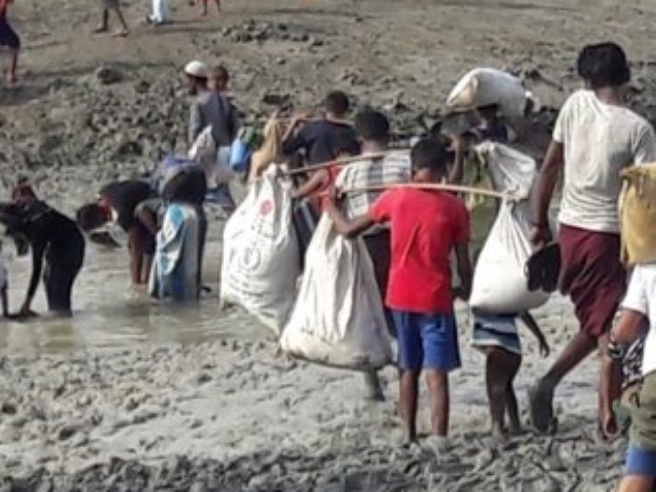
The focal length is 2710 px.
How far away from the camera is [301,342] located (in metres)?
11.2

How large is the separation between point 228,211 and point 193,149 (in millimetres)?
780

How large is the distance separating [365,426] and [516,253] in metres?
1.32

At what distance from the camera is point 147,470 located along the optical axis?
10.4 meters

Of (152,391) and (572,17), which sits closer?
(152,391)

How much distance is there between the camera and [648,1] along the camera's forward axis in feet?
83.4

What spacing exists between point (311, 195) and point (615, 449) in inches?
87.8

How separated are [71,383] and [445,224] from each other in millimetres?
3284

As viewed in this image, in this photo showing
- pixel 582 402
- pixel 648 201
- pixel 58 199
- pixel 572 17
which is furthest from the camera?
pixel 572 17

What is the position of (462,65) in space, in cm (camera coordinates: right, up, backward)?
(108, 146, -2184)

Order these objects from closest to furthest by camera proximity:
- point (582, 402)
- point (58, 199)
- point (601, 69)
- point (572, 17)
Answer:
point (601, 69) → point (582, 402) → point (58, 199) → point (572, 17)

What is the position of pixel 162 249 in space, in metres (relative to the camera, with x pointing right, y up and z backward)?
(-0.93, -0.02, -15.36)

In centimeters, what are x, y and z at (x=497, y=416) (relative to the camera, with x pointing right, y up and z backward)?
(66, -67, -1059)

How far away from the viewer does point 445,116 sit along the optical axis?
19.8 metres

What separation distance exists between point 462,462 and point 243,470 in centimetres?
89

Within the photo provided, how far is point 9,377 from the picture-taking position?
13.3 meters

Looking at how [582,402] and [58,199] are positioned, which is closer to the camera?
[582,402]

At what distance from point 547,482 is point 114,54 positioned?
1304 centimetres

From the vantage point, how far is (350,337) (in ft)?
36.0

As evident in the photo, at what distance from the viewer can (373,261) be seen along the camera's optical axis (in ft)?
36.4

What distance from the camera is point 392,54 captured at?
72.3 ft

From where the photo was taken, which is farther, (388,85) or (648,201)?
(388,85)

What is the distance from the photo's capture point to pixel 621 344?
328 inches
